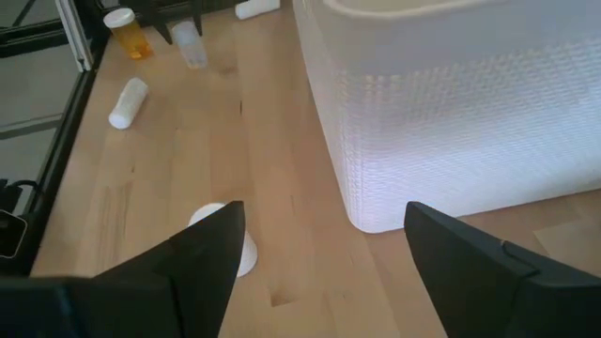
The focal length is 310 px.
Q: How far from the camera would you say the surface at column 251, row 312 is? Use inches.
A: About 9.9 inches
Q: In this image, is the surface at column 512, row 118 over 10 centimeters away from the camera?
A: Yes
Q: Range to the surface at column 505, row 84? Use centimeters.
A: About 13.2 centimeters
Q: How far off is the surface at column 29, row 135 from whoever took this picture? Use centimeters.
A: About 41.7 centimeters
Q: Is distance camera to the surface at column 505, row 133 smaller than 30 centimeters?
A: Yes
